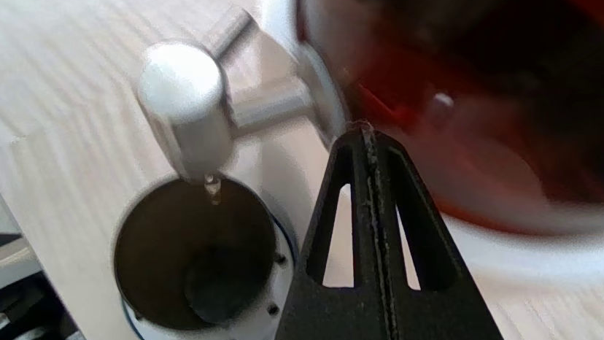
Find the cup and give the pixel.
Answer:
(198,252)

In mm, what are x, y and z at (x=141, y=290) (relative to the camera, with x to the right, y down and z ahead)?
(-84, 63, 249)

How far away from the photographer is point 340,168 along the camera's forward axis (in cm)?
11.6

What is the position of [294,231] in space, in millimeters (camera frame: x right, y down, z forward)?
(-6, 51, 387)

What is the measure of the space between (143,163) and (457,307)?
1.219 ft

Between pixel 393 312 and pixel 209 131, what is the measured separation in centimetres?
8.8

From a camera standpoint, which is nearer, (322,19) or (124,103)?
(322,19)

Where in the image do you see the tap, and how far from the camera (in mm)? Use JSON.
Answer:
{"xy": [185, 98], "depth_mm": 135}

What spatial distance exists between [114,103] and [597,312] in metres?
0.46

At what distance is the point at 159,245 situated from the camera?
28.2 centimetres

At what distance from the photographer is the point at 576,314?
39.3cm

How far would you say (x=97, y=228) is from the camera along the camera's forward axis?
0.39m

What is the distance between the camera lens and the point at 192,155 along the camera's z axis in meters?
0.15

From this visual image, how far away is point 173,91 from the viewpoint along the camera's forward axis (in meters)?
0.14

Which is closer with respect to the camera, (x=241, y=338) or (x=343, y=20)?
(x=343, y=20)

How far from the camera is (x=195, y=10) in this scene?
0.47 meters

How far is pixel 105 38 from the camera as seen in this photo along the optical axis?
45.0cm

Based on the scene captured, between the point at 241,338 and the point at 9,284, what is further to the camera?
the point at 9,284

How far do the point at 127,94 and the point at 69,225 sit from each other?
125mm
